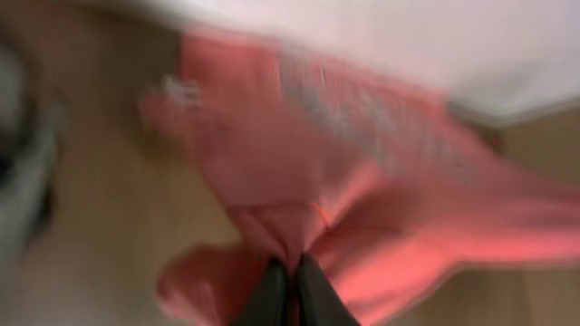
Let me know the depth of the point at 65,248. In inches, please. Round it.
I'd say 12 inches.
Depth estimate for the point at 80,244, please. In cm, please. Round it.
Close to 32 centimetres.
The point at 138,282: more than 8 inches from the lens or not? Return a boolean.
True
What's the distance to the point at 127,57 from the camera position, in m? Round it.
I'd say 0.39 metres.
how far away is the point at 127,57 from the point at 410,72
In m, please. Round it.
They're about 0.50 metres apart.
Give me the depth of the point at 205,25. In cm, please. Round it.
It's 43 centimetres away.
